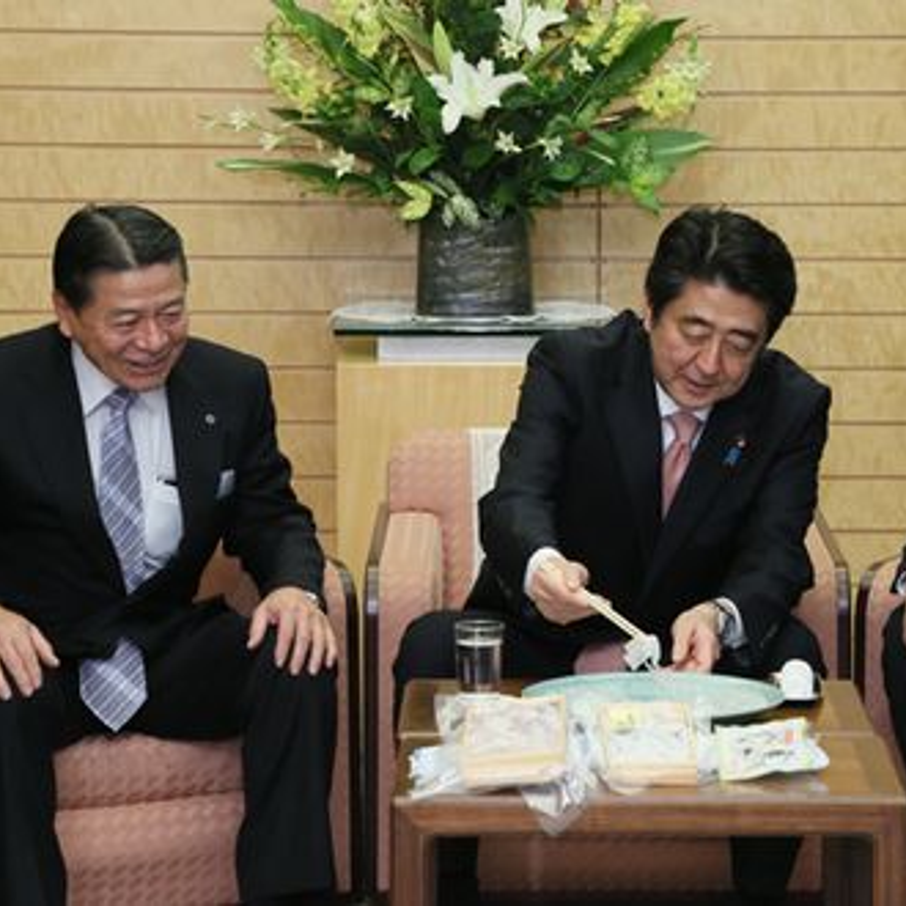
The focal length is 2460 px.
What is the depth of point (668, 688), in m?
3.64
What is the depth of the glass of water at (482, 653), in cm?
363.9
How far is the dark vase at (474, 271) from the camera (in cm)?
513.3
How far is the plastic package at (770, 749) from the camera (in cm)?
334.6
